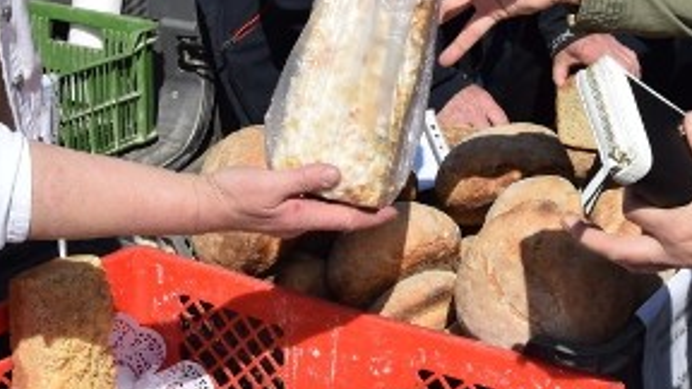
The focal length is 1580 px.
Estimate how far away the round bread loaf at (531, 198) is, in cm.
223.0
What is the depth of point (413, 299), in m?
2.191
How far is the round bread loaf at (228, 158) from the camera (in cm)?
226.2
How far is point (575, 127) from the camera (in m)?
2.657
